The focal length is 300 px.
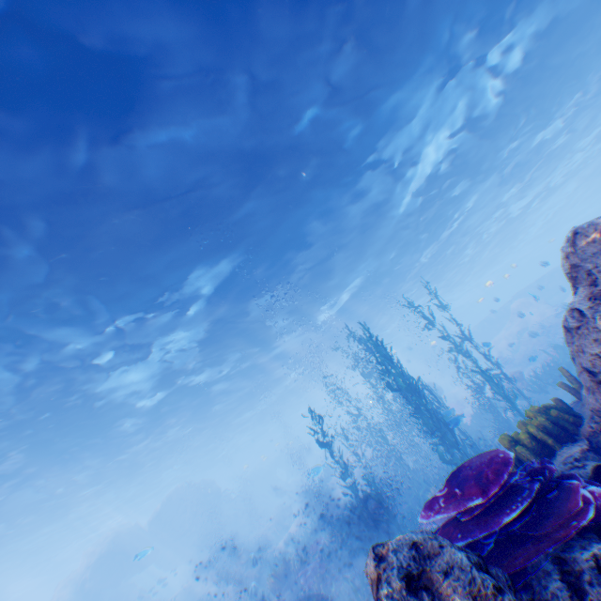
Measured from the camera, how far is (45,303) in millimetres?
9859

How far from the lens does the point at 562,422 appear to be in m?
4.38

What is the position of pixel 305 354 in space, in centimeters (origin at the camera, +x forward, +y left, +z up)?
(3064, -53, -551)

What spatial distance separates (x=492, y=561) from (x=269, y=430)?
5992cm

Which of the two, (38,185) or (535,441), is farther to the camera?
(38,185)

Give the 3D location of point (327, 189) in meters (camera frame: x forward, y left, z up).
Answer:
(12.93, -1.15, 4.79)

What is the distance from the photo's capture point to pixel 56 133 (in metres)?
6.68

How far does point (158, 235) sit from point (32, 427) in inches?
507

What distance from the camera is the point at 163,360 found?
1659cm

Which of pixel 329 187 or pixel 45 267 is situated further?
pixel 329 187

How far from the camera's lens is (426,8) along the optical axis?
9.06 metres

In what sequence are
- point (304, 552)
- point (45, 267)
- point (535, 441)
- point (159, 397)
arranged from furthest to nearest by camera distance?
point (159, 397) → point (304, 552) → point (45, 267) → point (535, 441)

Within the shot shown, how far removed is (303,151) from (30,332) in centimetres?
1146

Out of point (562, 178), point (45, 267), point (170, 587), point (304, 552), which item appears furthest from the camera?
point (170, 587)

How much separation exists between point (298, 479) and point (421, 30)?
51520mm

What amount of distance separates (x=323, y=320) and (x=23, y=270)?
19.8 meters

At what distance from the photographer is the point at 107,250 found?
9.56 meters

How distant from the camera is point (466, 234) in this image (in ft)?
93.1

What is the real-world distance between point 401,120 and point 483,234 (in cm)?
2453

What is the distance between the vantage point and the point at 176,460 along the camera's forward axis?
118 ft

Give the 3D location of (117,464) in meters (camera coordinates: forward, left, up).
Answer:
(25.81, 15.69, -14.08)

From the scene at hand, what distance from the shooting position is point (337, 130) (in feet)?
35.4

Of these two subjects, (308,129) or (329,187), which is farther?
(329,187)
